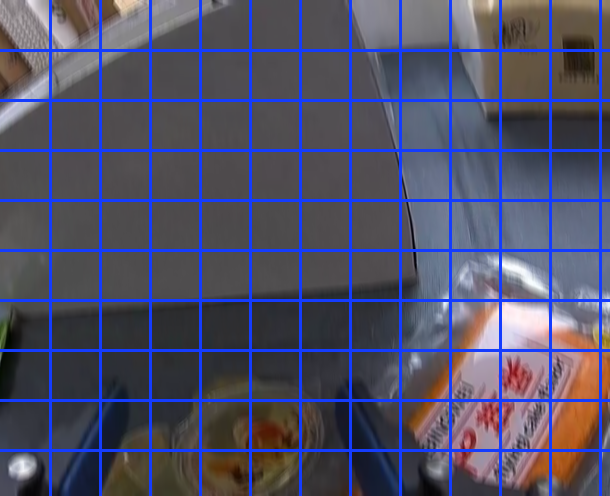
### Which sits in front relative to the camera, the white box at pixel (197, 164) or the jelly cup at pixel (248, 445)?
the jelly cup

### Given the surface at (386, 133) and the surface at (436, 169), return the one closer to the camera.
the surface at (386, 133)

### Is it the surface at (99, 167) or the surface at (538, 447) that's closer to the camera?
the surface at (538, 447)

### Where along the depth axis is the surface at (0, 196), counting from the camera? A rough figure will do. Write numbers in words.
one hundred forty-four millimetres

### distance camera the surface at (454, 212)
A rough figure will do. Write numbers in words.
one hundred eighty-one millimetres

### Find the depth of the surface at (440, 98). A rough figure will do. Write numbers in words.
two hundred fifty-six millimetres

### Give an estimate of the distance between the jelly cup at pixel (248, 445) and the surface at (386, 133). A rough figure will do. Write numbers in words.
one hundred millimetres

